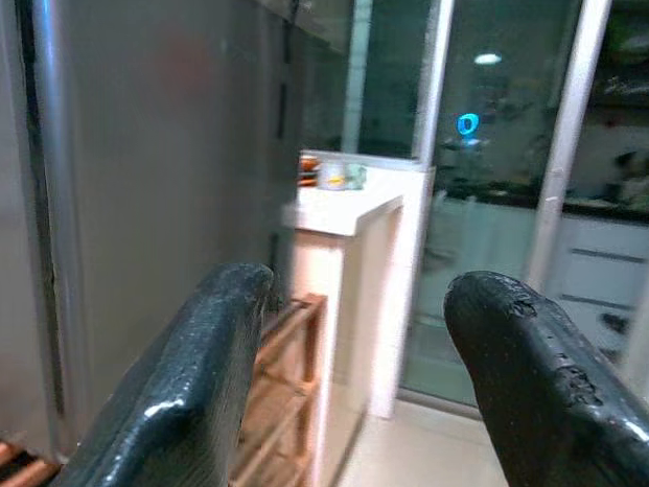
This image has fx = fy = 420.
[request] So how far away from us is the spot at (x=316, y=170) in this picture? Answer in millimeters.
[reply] Around 1118 mm.
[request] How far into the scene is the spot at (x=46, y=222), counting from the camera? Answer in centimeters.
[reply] 30.0 cm or so.
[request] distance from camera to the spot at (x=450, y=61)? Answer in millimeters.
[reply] It's roughly 1249 mm from the lens.
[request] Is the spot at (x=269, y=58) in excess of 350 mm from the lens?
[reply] yes
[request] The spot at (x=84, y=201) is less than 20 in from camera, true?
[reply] yes
